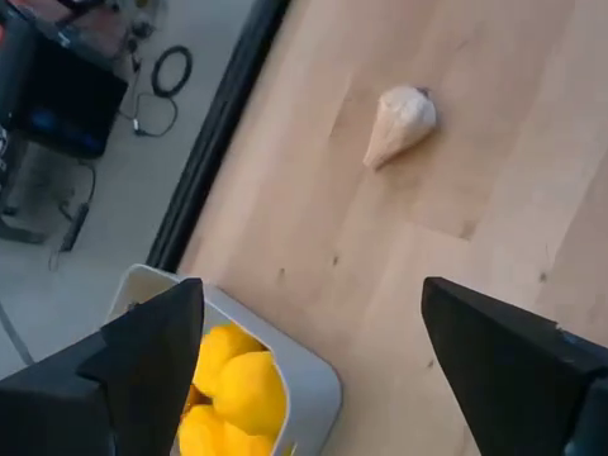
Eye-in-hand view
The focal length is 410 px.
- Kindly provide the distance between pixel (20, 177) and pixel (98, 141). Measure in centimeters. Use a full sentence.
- Between pixel (20, 177) and pixel (98, 141), the distance is 71.8 centimeters.
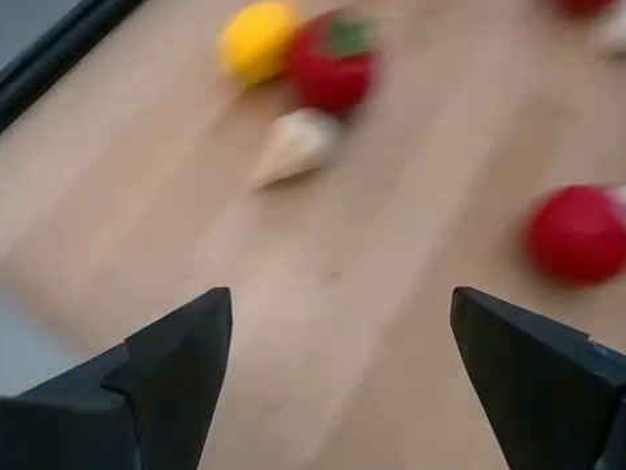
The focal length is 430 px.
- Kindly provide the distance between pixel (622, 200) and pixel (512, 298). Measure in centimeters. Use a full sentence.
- Between pixel (622, 200) and pixel (512, 298), the distance is 9.3 centimeters.
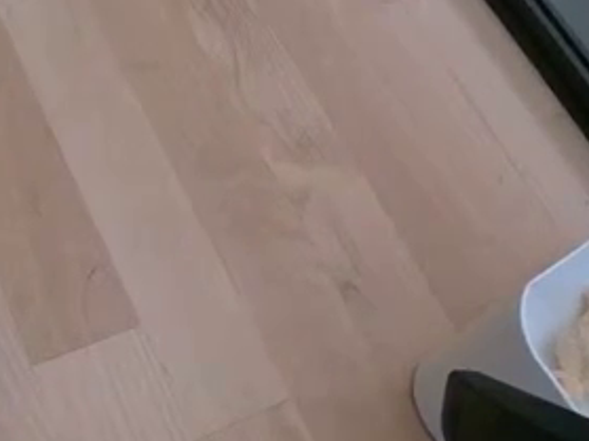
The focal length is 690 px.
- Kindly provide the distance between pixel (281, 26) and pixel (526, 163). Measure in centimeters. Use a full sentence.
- Between pixel (281, 26) and pixel (526, 163), the distance is 15.5 centimeters.
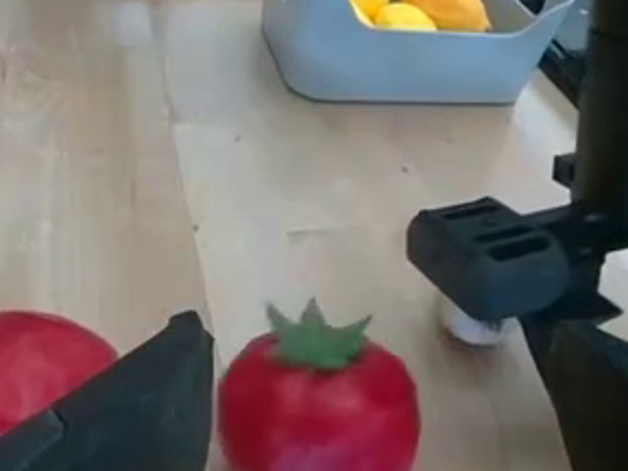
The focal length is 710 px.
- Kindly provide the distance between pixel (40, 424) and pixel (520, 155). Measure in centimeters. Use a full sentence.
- Between pixel (40, 424) and pixel (520, 155), the distance is 43.3 centimeters.
